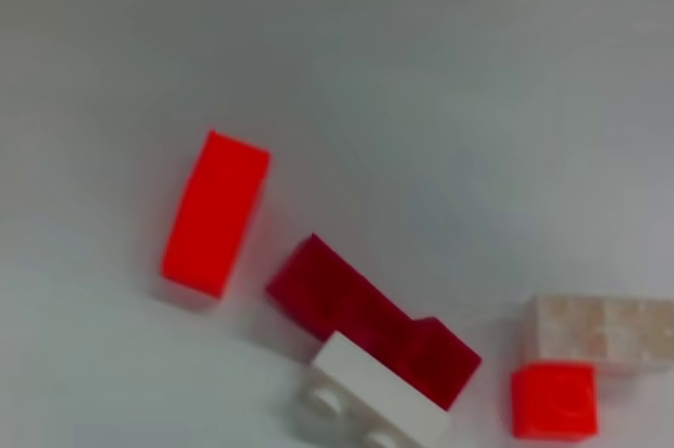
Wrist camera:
Can you estimate how wide the red block at (223, 188) actually is?
0.016 meters.
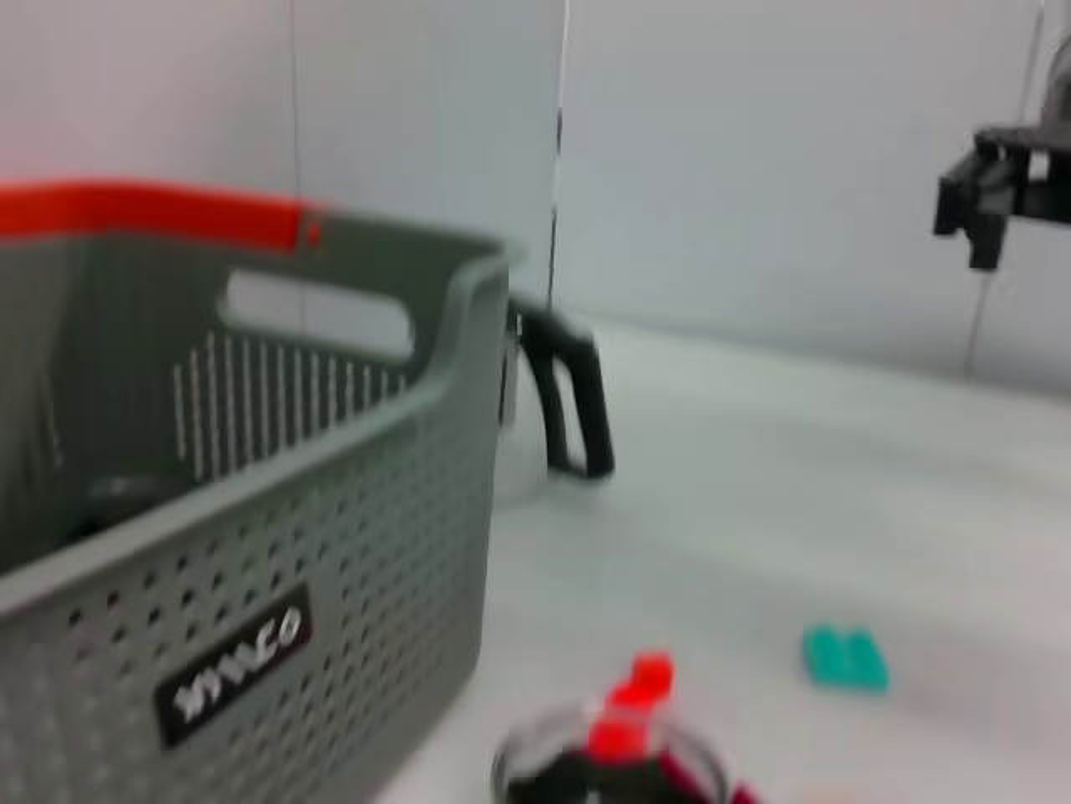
Can you estimate how wide the teal block actually is?
0.034 meters.
